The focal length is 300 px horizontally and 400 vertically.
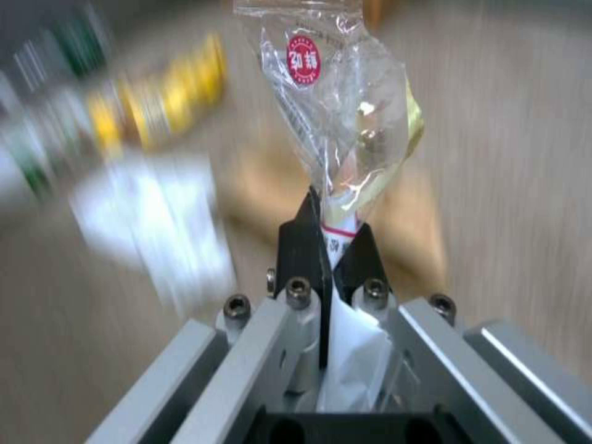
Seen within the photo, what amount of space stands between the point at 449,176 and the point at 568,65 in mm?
295

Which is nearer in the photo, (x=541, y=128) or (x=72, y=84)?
(x=541, y=128)

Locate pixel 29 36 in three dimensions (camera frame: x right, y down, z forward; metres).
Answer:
(-0.371, -0.194, 0.416)

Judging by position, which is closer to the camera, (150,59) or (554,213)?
(554,213)

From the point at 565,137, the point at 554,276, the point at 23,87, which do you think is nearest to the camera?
the point at 554,276

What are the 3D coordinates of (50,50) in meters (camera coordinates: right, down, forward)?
(-0.345, -0.181, 0.419)

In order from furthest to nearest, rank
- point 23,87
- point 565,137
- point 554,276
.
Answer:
1. point 23,87
2. point 565,137
3. point 554,276

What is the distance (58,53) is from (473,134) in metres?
0.542

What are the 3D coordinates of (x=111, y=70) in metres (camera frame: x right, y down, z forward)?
(-0.269, -0.165, 0.433)

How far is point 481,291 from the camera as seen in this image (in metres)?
0.208

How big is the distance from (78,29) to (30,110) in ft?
0.464

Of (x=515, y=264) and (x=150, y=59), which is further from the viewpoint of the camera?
(x=150, y=59)

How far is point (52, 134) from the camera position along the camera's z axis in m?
0.319

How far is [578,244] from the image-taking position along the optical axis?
21.5cm

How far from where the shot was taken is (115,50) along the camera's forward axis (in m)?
0.465

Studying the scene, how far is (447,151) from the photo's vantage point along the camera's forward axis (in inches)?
11.13

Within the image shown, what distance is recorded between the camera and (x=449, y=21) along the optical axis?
0.506m

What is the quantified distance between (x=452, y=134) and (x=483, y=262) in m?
0.128

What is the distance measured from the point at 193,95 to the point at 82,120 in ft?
0.401

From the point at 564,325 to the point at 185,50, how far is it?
19.71 inches

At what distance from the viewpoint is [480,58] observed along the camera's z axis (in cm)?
41.3

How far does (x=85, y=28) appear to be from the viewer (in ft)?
1.510

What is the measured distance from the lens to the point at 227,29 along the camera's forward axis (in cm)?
50.8
